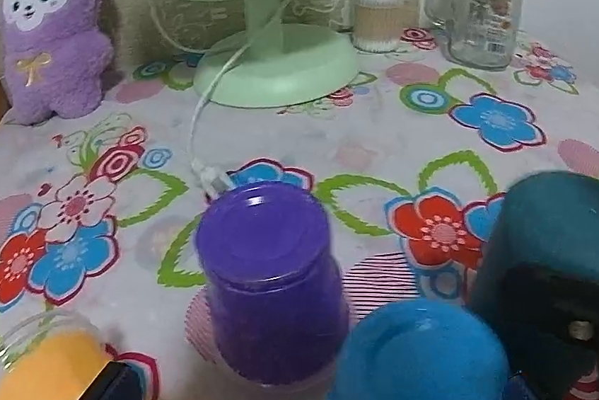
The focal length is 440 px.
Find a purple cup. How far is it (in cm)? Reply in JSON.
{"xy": [271, 279], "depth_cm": 15.1}
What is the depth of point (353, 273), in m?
0.249
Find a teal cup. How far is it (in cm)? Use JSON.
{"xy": [568, 243], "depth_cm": 11.7}
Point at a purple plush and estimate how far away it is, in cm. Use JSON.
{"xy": [49, 24], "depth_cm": 33.4}
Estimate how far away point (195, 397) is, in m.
0.201
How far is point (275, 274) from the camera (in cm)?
15.2
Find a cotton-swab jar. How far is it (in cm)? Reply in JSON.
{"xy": [377, 15], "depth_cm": 42.3}
